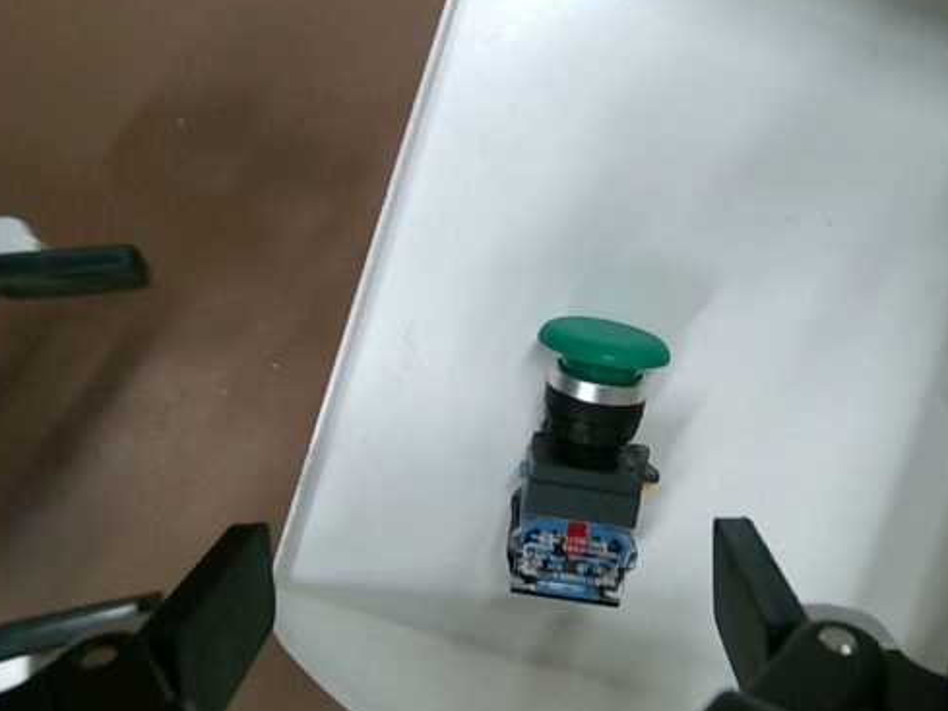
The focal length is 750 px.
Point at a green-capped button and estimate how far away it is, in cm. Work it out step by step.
Location: (607, 353)
Opposite edges: (538, 335), (662, 366)
Apparent size = sqrt((662 - 538)^2 + (366 - 335)^2) = 128 px
Physical size: about 3.6 cm
Distance = focal length * physical size / apparent size = 750 * 3.6 / 128 = 21.1 cm
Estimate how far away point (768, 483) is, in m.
0.244
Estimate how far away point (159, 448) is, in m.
0.326
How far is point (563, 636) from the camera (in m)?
0.250
